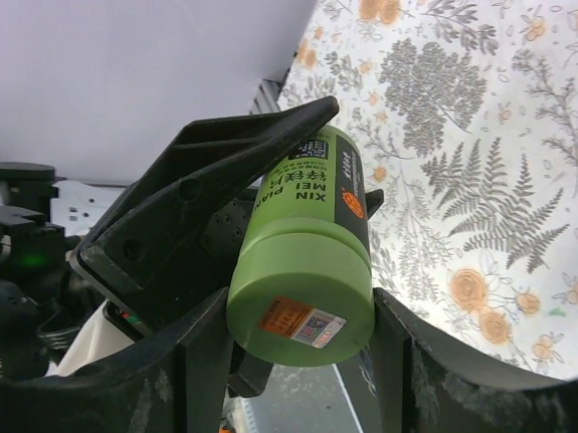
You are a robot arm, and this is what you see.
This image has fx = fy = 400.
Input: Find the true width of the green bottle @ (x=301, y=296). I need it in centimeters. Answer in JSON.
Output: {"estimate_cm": 4.5}
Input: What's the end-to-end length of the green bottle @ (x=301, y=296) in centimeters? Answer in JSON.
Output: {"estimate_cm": 8.6}
